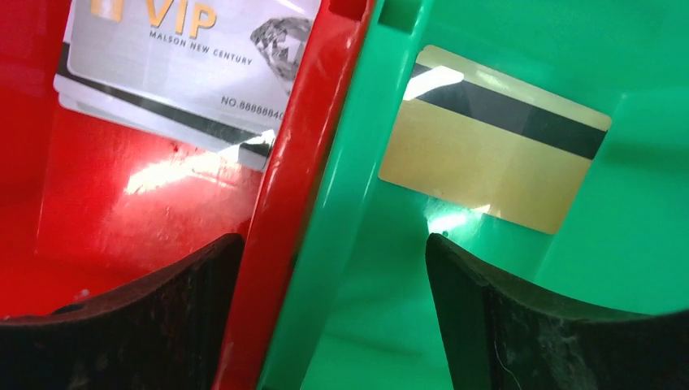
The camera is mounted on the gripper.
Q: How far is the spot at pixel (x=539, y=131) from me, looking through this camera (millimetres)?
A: 148 mm
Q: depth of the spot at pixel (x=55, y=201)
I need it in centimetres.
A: 14.9 cm
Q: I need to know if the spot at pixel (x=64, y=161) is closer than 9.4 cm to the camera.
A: no
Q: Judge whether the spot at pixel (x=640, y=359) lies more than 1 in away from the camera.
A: yes
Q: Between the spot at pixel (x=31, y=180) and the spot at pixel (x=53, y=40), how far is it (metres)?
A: 0.057 m
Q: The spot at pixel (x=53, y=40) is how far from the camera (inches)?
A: 5.3 in
